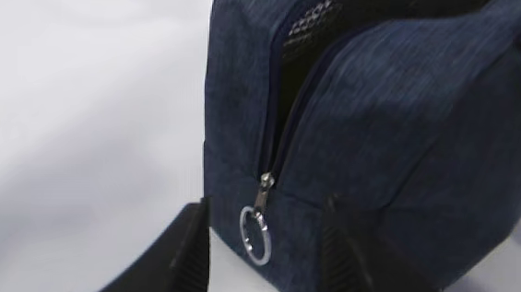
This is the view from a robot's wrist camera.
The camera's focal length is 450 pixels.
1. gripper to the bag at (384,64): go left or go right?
Right
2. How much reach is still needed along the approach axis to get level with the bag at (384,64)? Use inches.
About 2.5 inches
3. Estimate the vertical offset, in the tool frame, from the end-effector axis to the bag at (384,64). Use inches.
1.1 inches up
